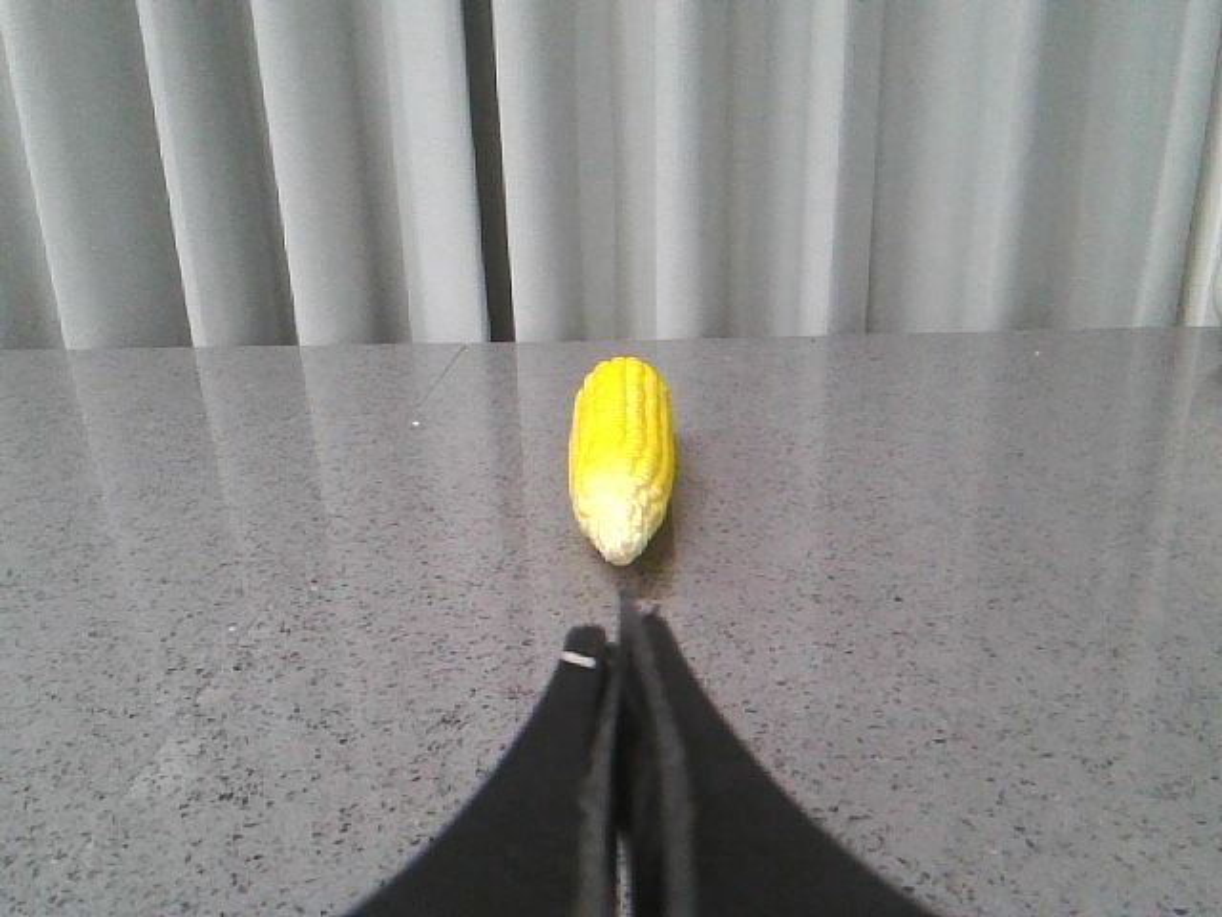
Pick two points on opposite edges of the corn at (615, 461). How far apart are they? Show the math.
Real span ≈ 4.8 cm
Edge pixels: (568, 461), (678, 461)
Apparent span = 678 − 568 = 110 px
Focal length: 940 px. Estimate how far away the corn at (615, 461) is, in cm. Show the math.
Depth = focal length × real span ÷ apparent span = 940 × 4.8 ÷ 110 = 41.0 cm
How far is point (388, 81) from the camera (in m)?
0.711
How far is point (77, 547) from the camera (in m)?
0.411
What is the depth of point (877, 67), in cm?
67.9
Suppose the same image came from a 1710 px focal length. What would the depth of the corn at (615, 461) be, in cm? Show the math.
Depth = focal length × real span ÷ apparent span = 1710 × 4.8 ÷ 110 = 74.6 cm
